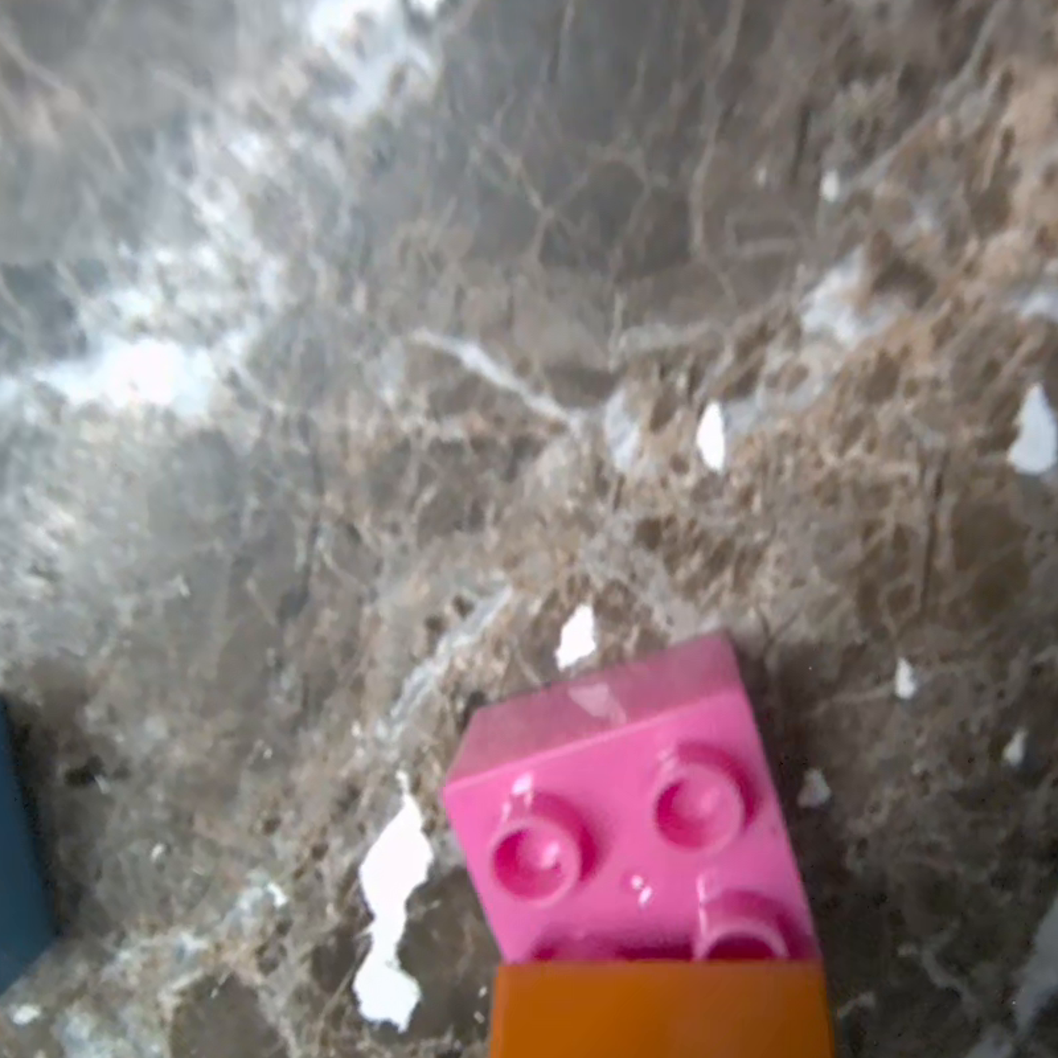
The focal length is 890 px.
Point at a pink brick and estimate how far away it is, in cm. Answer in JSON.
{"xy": [609, 787], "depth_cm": 8.7}
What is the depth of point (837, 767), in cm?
10.8
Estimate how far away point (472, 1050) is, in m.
0.119
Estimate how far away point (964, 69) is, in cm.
8.8
